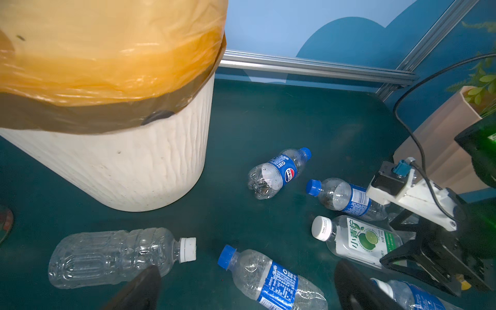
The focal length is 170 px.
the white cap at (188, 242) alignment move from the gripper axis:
7.8 centimeters left and 11.0 centimeters down
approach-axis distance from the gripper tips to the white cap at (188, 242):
11.0 centimeters
